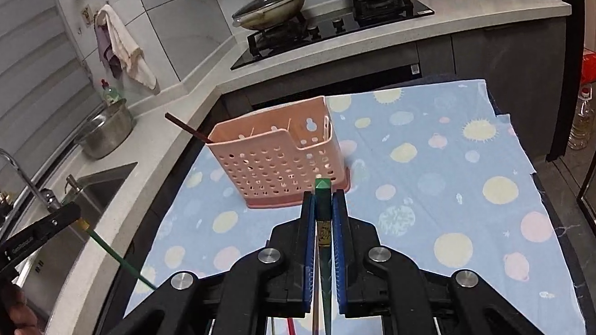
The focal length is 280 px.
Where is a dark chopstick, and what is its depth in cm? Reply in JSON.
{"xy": [187, 128], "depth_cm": 37.5}
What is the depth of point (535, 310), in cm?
19.4
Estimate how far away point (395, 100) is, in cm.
60.2
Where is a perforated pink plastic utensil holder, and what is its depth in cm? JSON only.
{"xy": [273, 152], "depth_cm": 39.2}
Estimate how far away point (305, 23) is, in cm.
116.4
